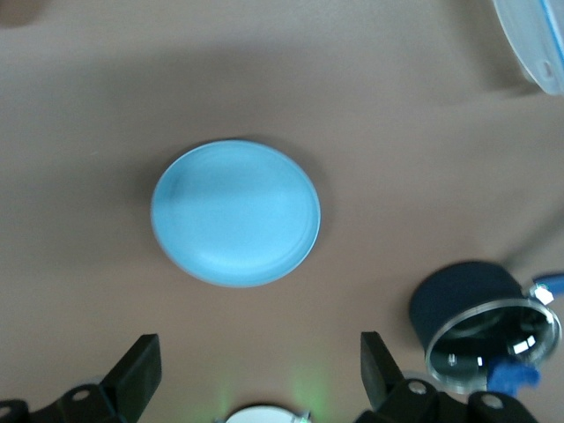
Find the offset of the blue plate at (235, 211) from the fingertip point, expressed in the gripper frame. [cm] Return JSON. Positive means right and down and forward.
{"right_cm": -4.7, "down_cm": -3.1, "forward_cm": 26.4}
